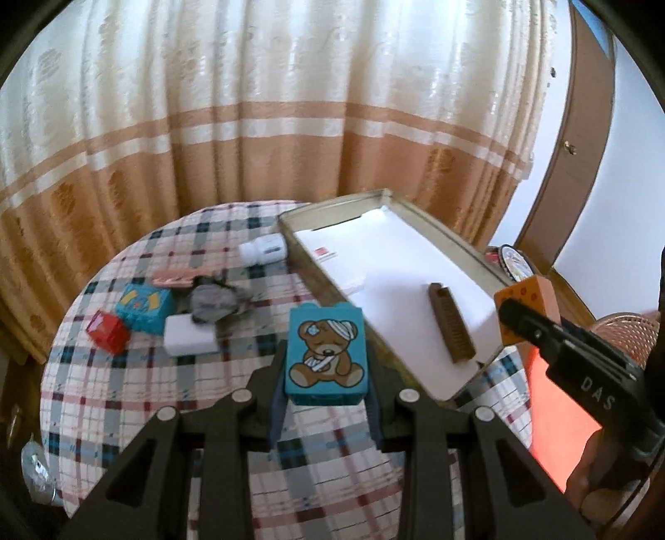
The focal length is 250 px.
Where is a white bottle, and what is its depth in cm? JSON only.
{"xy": [264, 249], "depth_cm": 29.7}
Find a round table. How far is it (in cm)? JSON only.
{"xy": [137, 399], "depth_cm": 17.0}
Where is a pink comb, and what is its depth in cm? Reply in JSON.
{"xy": [177, 277], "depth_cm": 23.3}
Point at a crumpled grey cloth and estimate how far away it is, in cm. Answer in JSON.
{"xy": [214, 302], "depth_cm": 21.4}
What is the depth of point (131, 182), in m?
0.396
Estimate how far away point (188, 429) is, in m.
0.063
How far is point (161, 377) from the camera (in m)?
0.192
